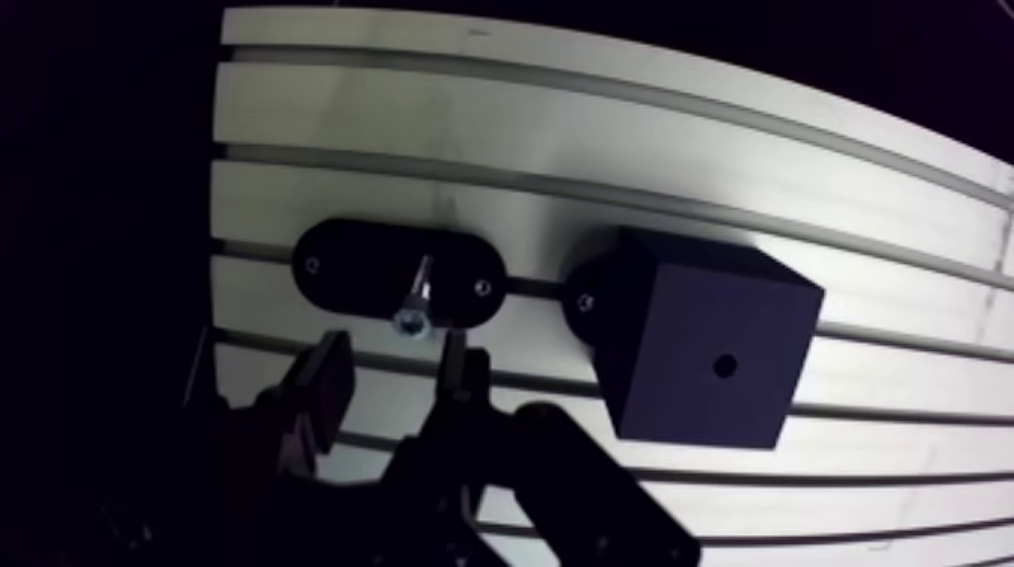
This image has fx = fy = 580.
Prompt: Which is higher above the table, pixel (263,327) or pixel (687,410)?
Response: pixel (687,410)

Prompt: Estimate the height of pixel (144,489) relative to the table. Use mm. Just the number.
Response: 184

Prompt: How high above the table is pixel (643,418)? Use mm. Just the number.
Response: 70

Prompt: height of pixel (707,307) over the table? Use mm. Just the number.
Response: 70

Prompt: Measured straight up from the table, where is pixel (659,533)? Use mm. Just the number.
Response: 192

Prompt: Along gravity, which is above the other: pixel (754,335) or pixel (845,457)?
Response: pixel (754,335)

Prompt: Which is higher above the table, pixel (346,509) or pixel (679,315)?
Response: pixel (346,509)

